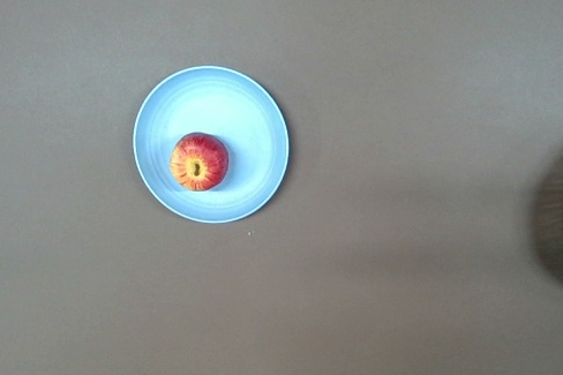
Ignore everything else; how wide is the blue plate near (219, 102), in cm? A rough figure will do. 20
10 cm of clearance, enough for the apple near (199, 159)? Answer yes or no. yes
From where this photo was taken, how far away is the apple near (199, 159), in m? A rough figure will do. 0.53
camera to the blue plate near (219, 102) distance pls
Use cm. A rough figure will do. 57
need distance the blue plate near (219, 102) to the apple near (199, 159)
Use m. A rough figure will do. 0.09
